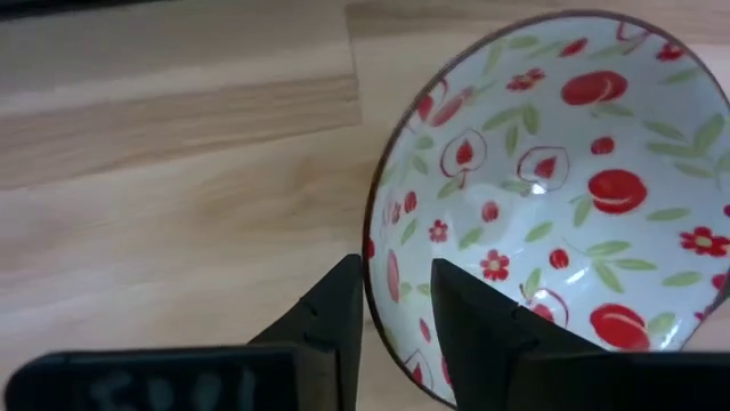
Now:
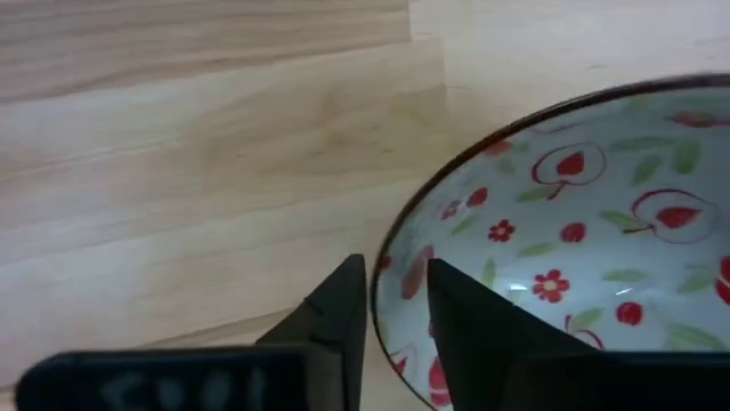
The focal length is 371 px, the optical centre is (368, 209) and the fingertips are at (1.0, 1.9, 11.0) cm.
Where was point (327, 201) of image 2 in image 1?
[301, 252]
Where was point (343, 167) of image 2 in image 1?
[313, 224]
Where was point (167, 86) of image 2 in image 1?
[173, 164]
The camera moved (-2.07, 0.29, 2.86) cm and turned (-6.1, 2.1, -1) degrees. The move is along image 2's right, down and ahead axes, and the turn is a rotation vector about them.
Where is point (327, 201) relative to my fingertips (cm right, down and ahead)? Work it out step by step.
In image 1: (301, 252)
Lens distortion: small
Corrected for the turn = (301, 252) rotated by (6.1, -2.1, 1) degrees = (287, 211)
Disparity in x = 287 − 327 = -40 px
Pixels from centre = 287 − 368 = -81 px
Depth = (focal length × move right − pixels from centre × move ahead) / disparity = (371 × (-2.07) − (-81) × 2.86) / (-40) = (-767.97 − (-231.66)) / (-40) = -536.31 / (-40) = 13.4 cm
Right of the camera = (x − centre x) × depth / focal length = (327 − 368) × 13.4 / 371 = -1.5 cm
Down from the camera = (y − centre y) × depth / focal length = (201 − 209) × 13.4 / 371 = -0.3 cm
Offset = (right, down, depth) − fingertips = (-1.5, -0.3, 13.4) − (1.0, 1.9, 11.0) = (-2.5, -2.2, 2.4) cm
Would the fingertips close on that exact spot? no
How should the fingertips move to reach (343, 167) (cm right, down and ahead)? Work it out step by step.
In image 1: (313, 224)
Lens distortion: small
Corrected for the turn = (313, 224) rotated by (6.1, -2.1, 1) degrees = (299, 183)
Disparity in x = 299 − 343 = -44 px
Pixels from centre = 299 − 368 = -69 px
Depth = (focal length × move right − pixels from centre × move ahead) / disparity = (371 × (-2.07) − (-69) × 2.86) / (-44) = (-767.97 − (-197.34)) / (-44) = -570.63 / (-44) = 13.0 cm
Right of the camera = (x − centre x) × depth / focal length = (343 − 368) × 13.0 / 371 = -0.9 cm
Down from the camera = (y − centre y) × depth / focal length = (167 − 209) × 13.0 / 371 = -1.5 cm
Offset = (right, down, depth) − fingertips = (-0.9, -1.5, 13.0) − (1.0, 1.9, 11.0) = (-1.9, -3.4, 2.0) cm
Would the fingertips close on that exact spot? no
